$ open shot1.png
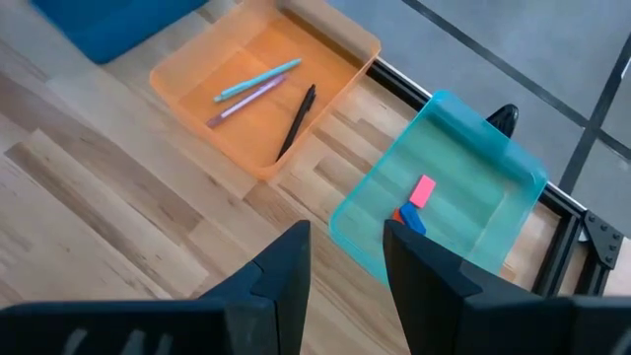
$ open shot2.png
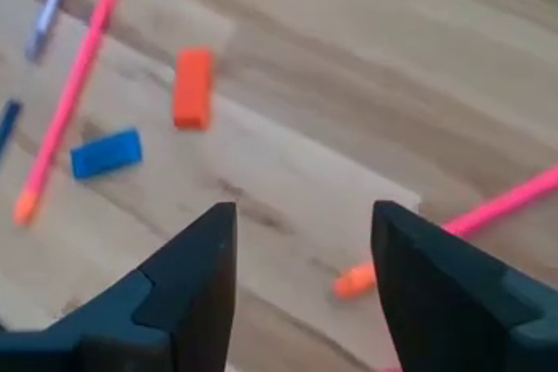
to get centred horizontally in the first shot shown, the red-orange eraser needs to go left.
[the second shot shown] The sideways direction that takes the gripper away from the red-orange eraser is right.
